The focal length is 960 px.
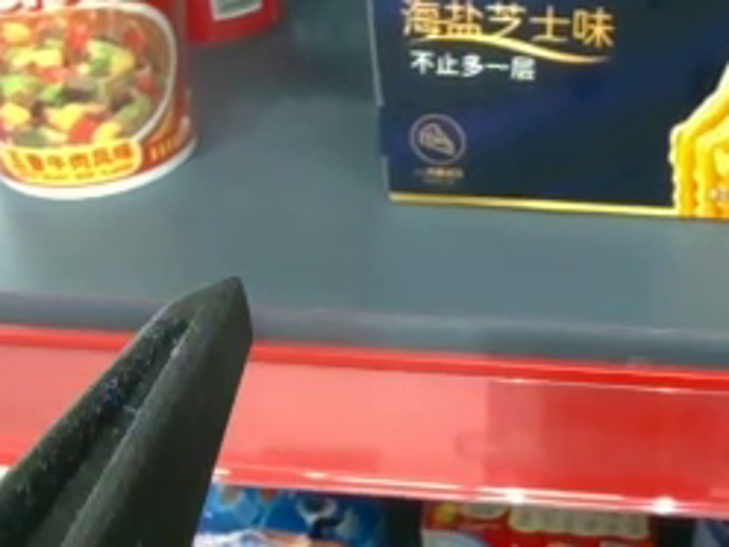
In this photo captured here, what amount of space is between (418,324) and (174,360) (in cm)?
13.7

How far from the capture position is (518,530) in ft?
1.84

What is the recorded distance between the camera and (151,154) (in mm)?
316

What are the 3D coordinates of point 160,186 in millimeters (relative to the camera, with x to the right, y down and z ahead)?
(-60, -26, 315)

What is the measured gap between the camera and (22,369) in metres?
0.27

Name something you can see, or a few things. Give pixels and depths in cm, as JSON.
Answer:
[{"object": "noodle cup", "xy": [30, 7], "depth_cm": 28.0}, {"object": "dark blue cracker box", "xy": [674, 27], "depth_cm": 24.4}]

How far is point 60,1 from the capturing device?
0.28 meters

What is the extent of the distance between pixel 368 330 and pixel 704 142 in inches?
4.13

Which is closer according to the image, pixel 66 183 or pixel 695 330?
pixel 695 330

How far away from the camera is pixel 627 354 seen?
231mm

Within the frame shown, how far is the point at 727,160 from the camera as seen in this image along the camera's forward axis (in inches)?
10.17

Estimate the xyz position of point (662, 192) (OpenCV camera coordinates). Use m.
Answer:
(0.085, -0.023, 0.268)

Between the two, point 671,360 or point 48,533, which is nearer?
point 48,533

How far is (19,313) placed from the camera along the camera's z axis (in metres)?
0.28

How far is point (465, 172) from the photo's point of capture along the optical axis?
0.932 ft

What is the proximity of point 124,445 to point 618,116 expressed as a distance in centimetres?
19.6

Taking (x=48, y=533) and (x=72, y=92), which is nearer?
(x=48, y=533)

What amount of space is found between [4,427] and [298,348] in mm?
87
